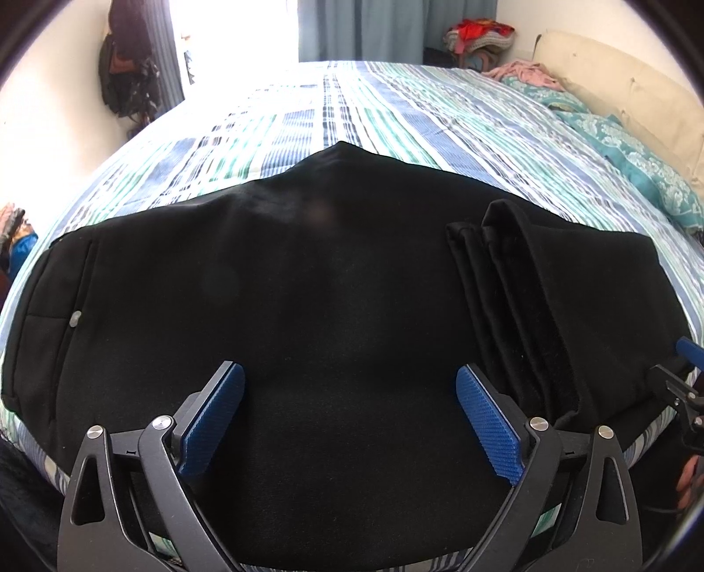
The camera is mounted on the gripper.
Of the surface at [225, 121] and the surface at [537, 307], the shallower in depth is the surface at [537, 307].
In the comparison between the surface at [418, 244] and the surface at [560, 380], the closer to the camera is the surface at [560, 380].
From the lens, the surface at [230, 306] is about 12.4 cm away.
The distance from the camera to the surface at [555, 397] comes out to 8.3 cm.
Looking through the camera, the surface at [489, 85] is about 88.4 cm away.
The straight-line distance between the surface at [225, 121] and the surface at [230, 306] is 48.2 cm.
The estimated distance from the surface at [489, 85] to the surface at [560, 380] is 142.1 cm.
